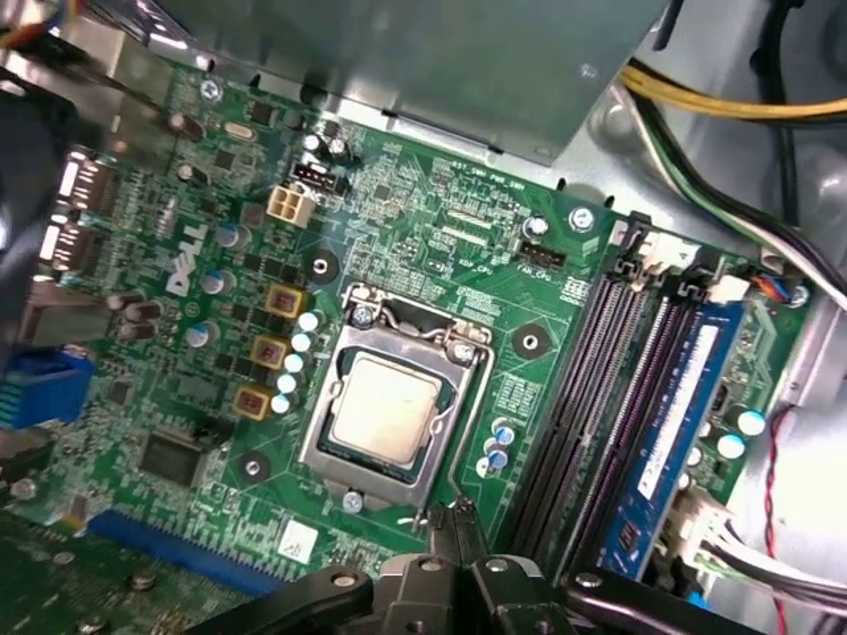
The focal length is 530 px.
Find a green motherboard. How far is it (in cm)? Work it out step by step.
Position in the image: (413, 224)
Endpoints: (64, 278), (539, 434)
Size in the image = √((539 − 64)² + (434 − 278)²) = 500 px
True size ≈ 17.6 cm
Depth = focal length × true size / size in the image = 530 × 17.6 / 500 = 18.7 cm
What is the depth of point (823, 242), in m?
0.17
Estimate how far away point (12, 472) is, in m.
0.17
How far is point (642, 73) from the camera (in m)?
0.15
